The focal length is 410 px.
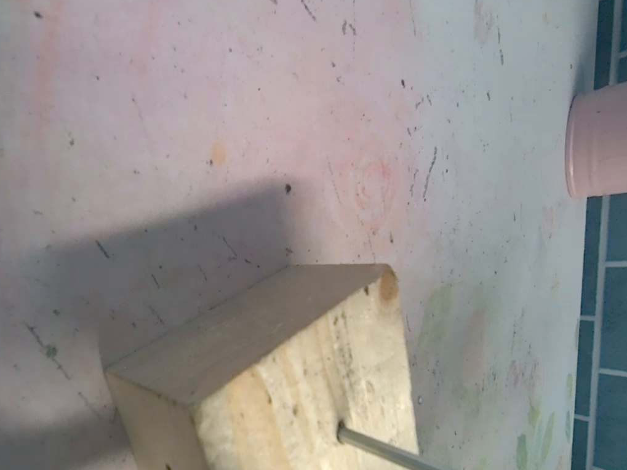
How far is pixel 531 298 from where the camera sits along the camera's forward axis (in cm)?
39.6

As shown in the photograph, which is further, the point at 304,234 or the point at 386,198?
the point at 386,198

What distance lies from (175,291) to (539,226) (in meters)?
0.37

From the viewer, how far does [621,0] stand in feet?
1.97

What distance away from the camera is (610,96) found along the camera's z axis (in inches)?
17.81

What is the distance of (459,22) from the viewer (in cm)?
26.6

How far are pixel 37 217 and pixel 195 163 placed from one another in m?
0.05

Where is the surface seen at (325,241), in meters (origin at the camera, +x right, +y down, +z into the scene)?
(0.003, 0.003, 0.168)

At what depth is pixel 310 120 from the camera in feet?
0.53

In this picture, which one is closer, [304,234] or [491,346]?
[304,234]

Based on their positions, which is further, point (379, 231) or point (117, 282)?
point (379, 231)

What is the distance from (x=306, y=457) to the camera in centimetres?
9.2

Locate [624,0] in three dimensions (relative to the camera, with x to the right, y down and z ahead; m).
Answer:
(0.322, -0.229, 0.597)

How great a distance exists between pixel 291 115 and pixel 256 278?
0.181ft

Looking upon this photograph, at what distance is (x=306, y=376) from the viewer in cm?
9.4

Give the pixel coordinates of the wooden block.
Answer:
(314,425)

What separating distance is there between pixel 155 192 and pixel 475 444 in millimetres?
289

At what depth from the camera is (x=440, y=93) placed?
251 millimetres
